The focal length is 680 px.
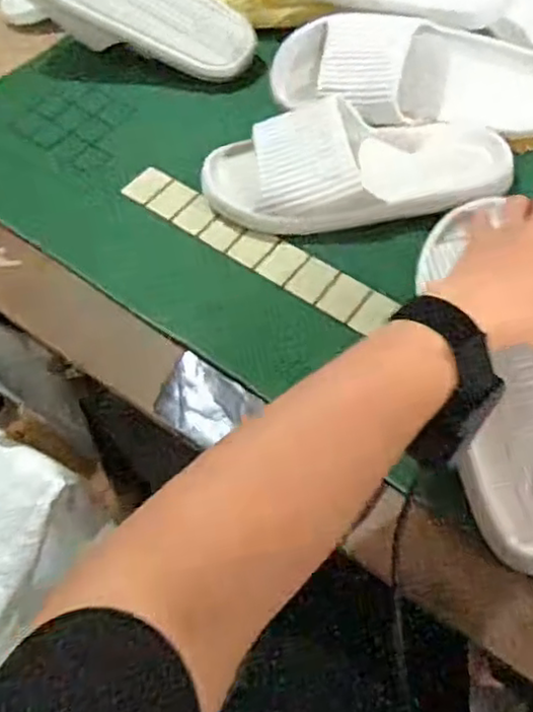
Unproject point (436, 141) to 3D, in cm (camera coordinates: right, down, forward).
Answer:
(15.1, -19.1, 58.1)

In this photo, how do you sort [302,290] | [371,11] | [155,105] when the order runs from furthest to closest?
[155,105], [371,11], [302,290]

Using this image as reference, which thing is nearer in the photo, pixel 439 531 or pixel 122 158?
pixel 439 531

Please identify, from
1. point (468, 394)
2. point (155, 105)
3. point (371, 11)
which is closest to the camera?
point (468, 394)

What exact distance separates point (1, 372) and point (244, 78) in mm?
369

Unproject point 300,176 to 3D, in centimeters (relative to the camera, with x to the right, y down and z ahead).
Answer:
(2.9, -14.7, 55.1)

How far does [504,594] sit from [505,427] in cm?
10.0

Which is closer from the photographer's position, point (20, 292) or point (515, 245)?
point (515, 245)

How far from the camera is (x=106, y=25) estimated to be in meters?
0.66

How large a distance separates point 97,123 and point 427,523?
0.47 meters

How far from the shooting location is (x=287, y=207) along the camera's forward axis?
1.812 ft

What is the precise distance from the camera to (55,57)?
2.254 ft

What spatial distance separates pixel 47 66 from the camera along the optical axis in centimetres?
68.4

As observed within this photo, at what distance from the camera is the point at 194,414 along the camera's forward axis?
512mm

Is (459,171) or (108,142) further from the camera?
(108,142)

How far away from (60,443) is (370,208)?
12.37 inches

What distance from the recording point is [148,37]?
25.86 inches

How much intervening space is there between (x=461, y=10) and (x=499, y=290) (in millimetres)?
330

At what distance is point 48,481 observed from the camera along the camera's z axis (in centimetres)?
47.6

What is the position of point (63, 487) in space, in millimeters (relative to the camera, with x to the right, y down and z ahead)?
(-131, 84, 478)

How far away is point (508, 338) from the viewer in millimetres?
413

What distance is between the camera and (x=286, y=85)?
60.7 centimetres

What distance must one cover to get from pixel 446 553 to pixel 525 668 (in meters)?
0.07
